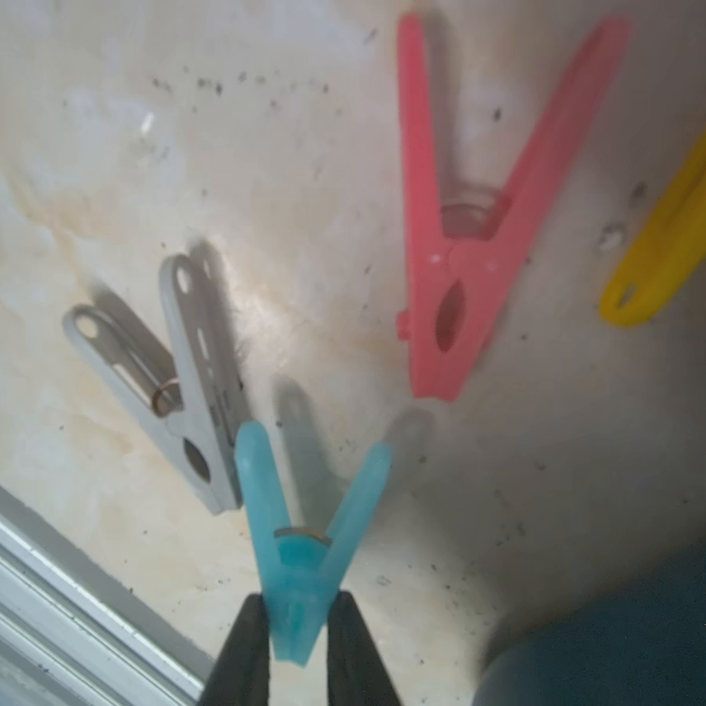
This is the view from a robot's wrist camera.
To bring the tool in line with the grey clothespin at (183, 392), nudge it left.
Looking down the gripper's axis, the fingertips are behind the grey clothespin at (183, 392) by 1.2 cm.
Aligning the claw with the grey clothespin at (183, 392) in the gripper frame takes 2.7 cm left and 4.5 cm up.
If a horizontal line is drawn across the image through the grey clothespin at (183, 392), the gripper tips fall below it.
